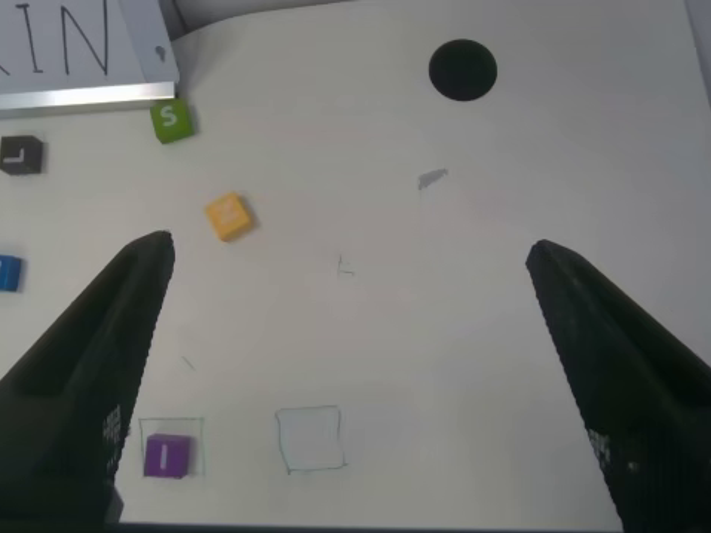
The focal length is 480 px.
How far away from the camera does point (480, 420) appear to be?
0.380 meters

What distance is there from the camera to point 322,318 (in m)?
0.389

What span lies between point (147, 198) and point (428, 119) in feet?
0.821

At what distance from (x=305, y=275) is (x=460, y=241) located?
0.131 metres

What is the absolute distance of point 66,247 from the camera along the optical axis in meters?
0.391

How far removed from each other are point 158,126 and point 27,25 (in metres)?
0.122

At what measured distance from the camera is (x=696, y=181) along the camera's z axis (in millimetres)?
419

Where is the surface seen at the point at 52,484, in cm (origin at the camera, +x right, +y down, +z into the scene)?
(-4.5, 3.2, 6.7)

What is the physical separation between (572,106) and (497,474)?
0.309m

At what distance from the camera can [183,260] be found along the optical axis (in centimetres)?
39.3

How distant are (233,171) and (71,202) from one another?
0.144m

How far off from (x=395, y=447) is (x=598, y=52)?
0.377m

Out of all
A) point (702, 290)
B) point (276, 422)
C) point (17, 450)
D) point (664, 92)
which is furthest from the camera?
point (664, 92)

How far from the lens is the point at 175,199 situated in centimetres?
40.1

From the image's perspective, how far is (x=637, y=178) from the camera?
1.373 feet

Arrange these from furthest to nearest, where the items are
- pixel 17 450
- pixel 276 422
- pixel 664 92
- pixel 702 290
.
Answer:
pixel 664 92 → pixel 702 290 → pixel 276 422 → pixel 17 450

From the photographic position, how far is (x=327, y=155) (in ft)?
1.355

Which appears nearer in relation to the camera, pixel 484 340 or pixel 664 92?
pixel 484 340

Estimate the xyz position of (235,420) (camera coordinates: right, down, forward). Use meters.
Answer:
(-0.095, 0.122, 0.373)

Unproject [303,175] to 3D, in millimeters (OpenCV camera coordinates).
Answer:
(-45, -77, 409)

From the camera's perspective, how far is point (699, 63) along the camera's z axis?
1.458ft

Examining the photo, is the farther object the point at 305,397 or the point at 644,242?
the point at 644,242
